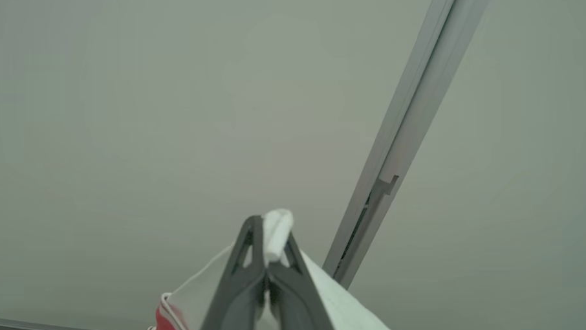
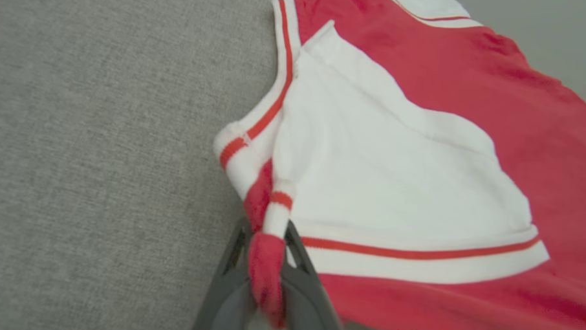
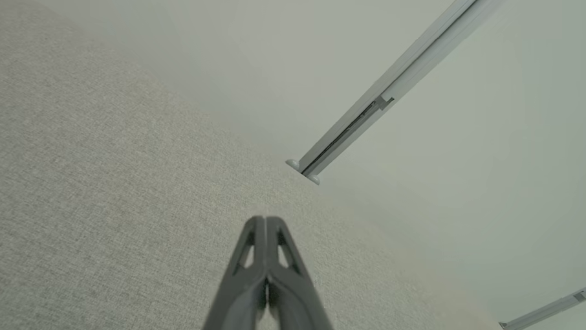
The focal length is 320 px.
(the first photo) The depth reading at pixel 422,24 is 45.6 cm.
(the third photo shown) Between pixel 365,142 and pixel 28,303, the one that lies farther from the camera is pixel 365,142.
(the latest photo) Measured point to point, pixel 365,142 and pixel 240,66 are 35.0 cm apart.
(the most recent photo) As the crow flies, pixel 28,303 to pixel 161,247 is 8.6 cm.
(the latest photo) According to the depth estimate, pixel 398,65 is 72.8 cm from the camera.
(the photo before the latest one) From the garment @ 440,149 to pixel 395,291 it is 8.8 cm.
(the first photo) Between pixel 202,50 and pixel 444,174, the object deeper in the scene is pixel 444,174.
